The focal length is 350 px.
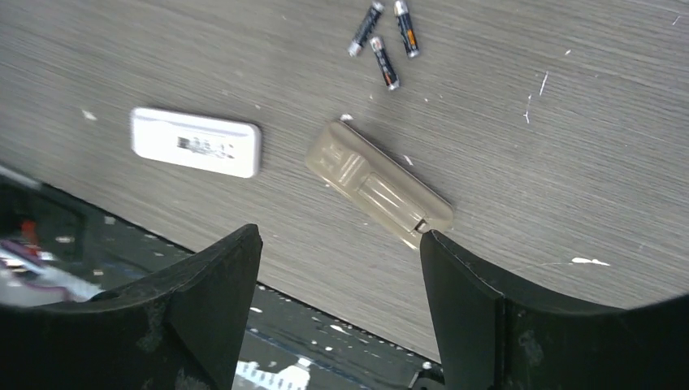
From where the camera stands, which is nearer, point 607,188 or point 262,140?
point 607,188

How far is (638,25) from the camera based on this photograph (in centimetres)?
23.7

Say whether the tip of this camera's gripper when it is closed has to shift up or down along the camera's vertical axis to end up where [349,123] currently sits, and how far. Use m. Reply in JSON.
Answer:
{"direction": "up", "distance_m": 0.079}

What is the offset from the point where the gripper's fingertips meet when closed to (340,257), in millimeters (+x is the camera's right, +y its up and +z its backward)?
(-3, -42, -190)

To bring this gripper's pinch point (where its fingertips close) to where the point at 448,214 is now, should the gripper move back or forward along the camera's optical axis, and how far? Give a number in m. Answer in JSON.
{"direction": "forward", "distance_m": 0.140}

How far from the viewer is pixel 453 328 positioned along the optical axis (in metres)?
0.104

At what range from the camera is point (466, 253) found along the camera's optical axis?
0.112 meters

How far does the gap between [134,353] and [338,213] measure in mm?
268

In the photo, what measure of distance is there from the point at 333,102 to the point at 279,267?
6.84 inches

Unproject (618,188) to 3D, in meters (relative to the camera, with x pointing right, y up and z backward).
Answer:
(0.208, 0.006, -0.266)

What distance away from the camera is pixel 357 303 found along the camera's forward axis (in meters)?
0.348

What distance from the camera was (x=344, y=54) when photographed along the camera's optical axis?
11.36 inches

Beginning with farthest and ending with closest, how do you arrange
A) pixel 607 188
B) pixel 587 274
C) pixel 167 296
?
pixel 587 274 > pixel 607 188 > pixel 167 296

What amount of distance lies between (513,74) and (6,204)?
0.541m

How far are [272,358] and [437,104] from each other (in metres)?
0.318

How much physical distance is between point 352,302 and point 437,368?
10.6cm

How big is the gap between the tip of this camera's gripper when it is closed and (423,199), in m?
0.159

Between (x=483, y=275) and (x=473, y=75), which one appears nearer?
(x=483, y=275)

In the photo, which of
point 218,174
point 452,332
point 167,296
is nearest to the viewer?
point 167,296

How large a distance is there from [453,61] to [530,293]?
0.764ft

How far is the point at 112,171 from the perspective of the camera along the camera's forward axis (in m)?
0.380

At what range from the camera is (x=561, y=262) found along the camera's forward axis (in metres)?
0.290

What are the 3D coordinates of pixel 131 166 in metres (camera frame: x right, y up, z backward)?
(-0.230, 0.031, -0.373)

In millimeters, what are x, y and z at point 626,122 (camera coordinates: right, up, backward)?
(203, 54, -253)

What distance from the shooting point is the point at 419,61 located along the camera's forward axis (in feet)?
0.905

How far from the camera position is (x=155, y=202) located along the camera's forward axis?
37.7 cm
